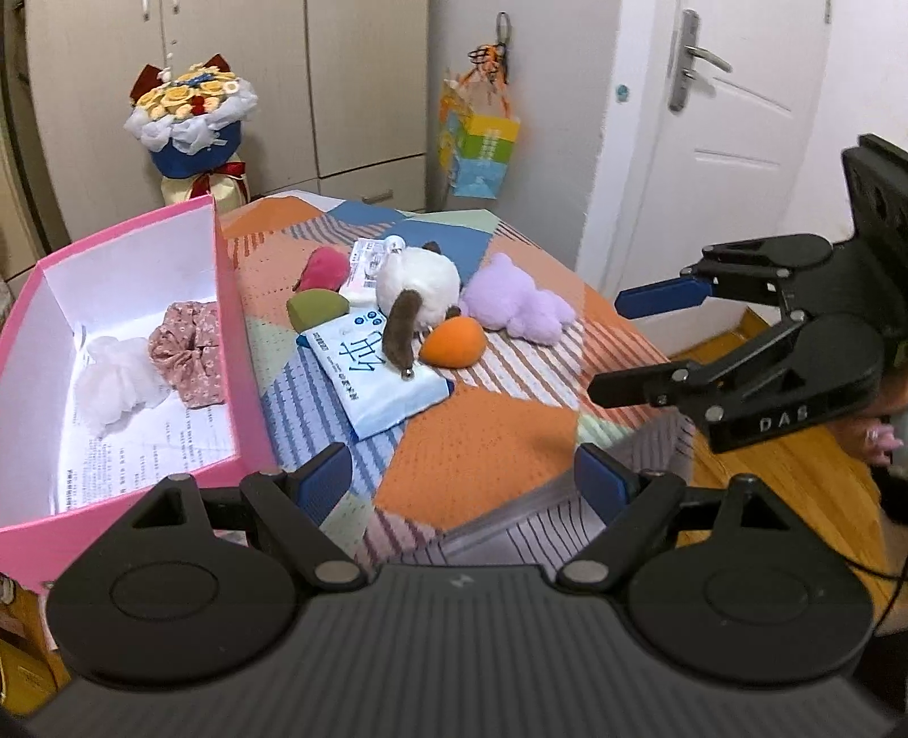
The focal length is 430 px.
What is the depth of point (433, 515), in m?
0.247
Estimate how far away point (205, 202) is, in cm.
31.3
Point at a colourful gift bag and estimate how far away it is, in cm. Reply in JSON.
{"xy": [480, 129], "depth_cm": 75.6}
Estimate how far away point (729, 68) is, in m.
0.562
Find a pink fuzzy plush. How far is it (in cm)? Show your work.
Position in the image: (503, 296)
Edge pixels: (473, 276), (558, 341)
Span in the image = sqrt((558 - 473)**2 + (341 - 276)**2) = 107 px
Real span ~ 9.6 cm
Distance = focal length * real span / span in the image = 430 * 9.6 / 107 = 38.6 cm
